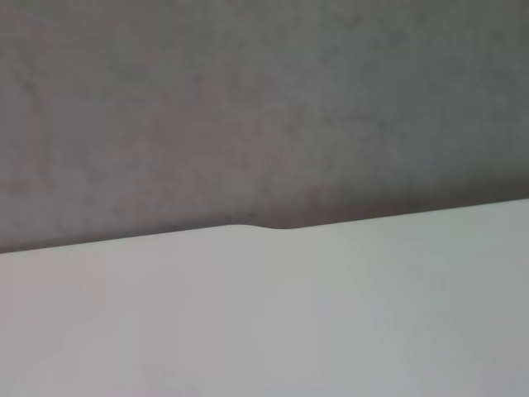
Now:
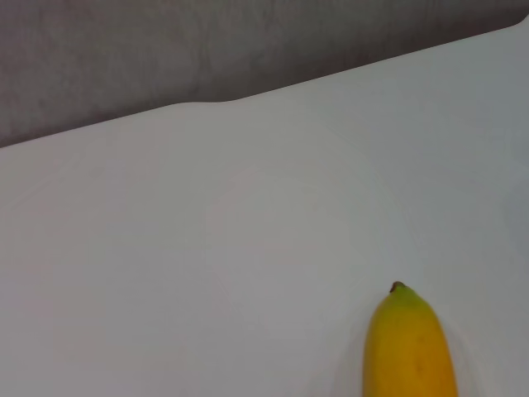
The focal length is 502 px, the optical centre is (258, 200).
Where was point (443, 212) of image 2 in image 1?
[472, 377]
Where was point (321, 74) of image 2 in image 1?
[360, 215]
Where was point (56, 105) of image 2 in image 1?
[114, 216]
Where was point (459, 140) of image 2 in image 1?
[491, 304]
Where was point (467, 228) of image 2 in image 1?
out of view
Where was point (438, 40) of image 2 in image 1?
[474, 198]
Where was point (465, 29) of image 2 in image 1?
[501, 191]
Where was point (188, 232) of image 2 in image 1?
[217, 360]
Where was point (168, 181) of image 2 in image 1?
[205, 304]
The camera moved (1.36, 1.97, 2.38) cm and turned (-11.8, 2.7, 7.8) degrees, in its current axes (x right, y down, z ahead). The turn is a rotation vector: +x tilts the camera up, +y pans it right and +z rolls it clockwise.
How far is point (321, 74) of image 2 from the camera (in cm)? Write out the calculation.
Same point in image 1: (360, 215)
Lens distortion: small
With the camera's turn undone = (360, 215) rotated by (11.8, -2.7, -7.8) degrees = (331, 99)
Disparity in y = 99 - 74 = 25 px
Pixels from centre = 99 - 200 = -101 px
Depth = (focal length * move down - pixels from centre * move ahead) / disparity = (502 * 1.97 - (-101) * 2.38) / 25 = (988.94 - (-240.38)) / 25 = 1229.32 / 25 = 49.2 cm
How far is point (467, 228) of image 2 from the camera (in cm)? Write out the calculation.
Same point in image 1: out of view, so can't triangulate
Estimated depth ≈ 33.5 cm
